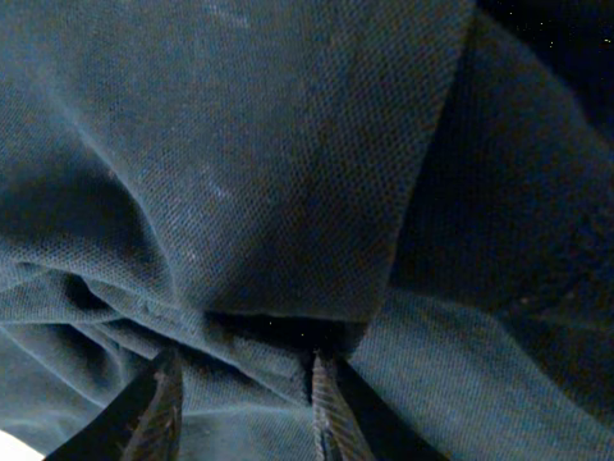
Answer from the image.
Pointing the fingers straight at the grey garment at 227,179 calls for a shift of 0.4 cm left and 4.6 cm up.
Looking down the gripper's axis, the fingertips are behind the grey garment at 227,179 by 0.5 cm.
